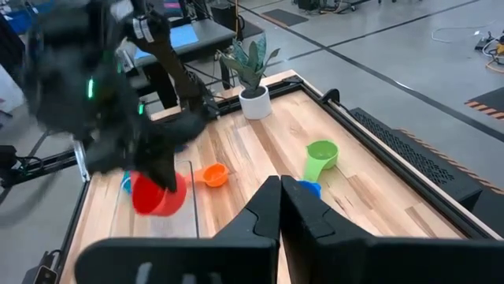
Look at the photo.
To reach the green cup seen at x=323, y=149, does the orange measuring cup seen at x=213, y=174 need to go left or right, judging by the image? right
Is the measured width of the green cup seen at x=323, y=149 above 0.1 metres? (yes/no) no
